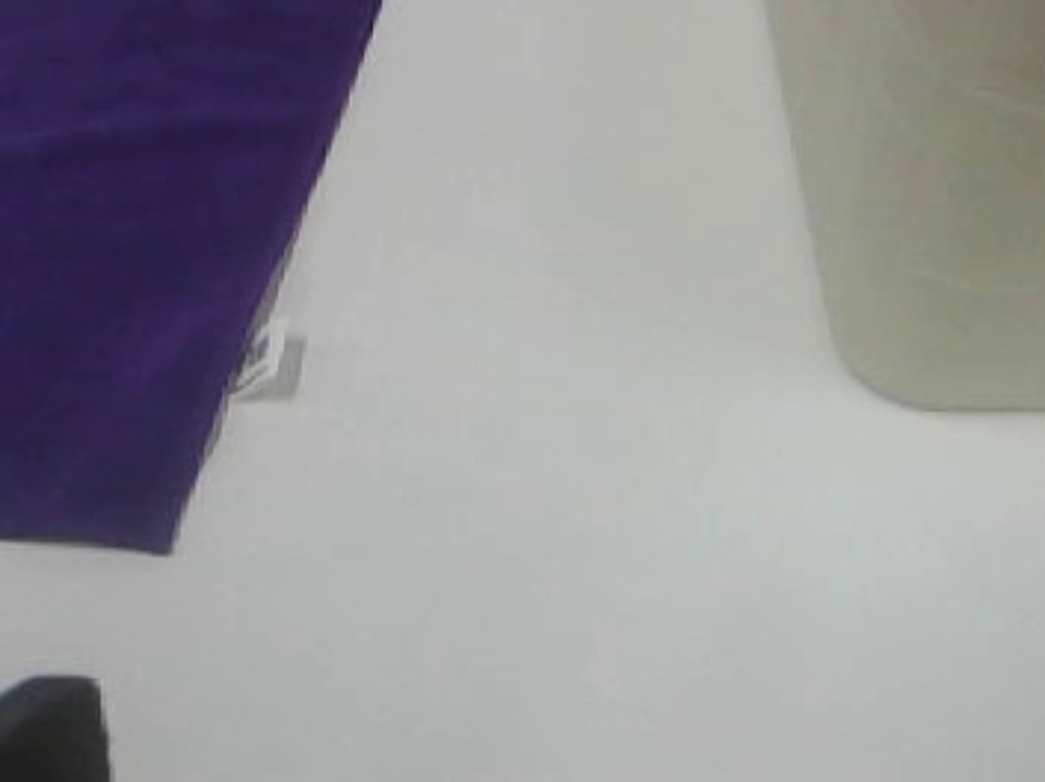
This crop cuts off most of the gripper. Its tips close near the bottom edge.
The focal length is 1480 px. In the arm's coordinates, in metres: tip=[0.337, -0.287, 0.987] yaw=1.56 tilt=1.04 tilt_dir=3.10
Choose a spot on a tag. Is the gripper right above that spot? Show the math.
Tag: pixel (270, 362)
Going straight down, the gripper lands: below the picture
Gap right in the picture: about -0.096 m
Gap up in the picture: about 0.232 m
Picture right, in the arm's axes = (cos(yaw), sin(yaw)) = (cos(1.56), sin(1.56)) = (0.011, 1.000)
Picture up, in the arm's axes = (-sin(yaw), cos(yaw)) = (-1.000, 0.011)
Move = gap right * picture right + gap up * picture up = -0.096 * (0.011, 1.000) + 0.232 * (-1.000, 0.011) = (-0.233, -0.093) m
Target = tip + move = (0.337, -0.287) + (-0.233, -0.093) = (0.104, -0.380) m
Length of the move = sqrt((-0.233)^2 + (-0.093)^2) = 0.251 m
Lined up (within 0.02 m)? 0.251 >= 0.02, so no
